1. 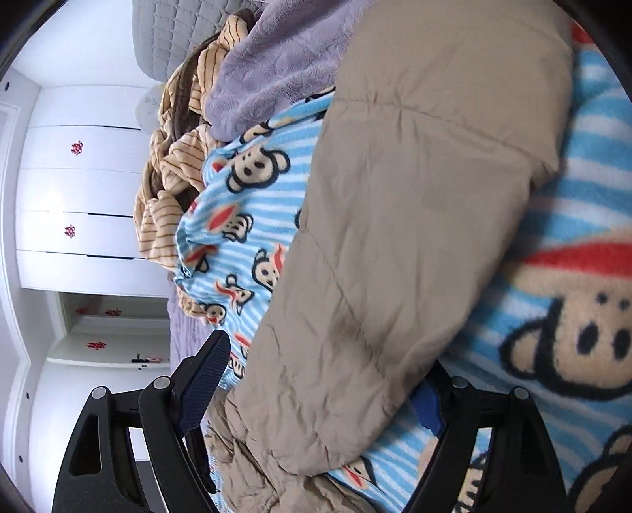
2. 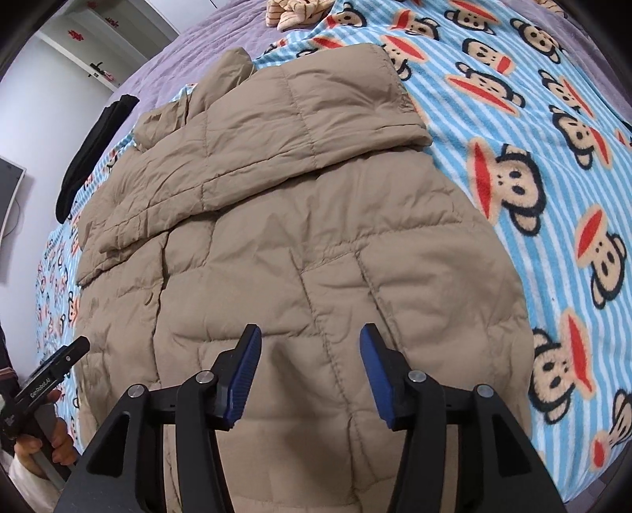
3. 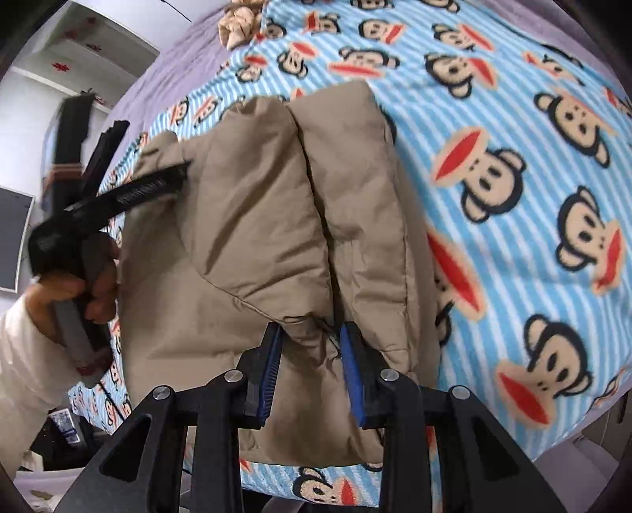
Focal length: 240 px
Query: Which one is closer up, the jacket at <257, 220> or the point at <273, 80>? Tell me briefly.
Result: The jacket at <257, 220> sits closer.
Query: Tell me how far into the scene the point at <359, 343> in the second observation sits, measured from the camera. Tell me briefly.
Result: I'd estimate 4.9 inches.
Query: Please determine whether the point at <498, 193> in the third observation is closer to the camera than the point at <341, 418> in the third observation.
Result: No
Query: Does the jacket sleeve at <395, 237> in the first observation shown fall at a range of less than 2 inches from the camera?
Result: No
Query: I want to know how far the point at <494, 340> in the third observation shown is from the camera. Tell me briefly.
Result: Its depth is about 5.1 inches.
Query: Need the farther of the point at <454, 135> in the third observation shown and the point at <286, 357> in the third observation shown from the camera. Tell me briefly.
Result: I think the point at <454, 135> in the third observation shown.
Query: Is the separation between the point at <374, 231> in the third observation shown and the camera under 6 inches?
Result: Yes
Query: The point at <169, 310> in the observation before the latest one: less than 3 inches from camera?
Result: No
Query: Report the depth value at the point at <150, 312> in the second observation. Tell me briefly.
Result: 7.2 inches or so.
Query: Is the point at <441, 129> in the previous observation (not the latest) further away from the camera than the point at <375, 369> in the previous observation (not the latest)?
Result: Yes
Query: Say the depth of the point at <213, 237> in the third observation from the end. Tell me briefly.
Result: I'd estimate 13.4 inches.
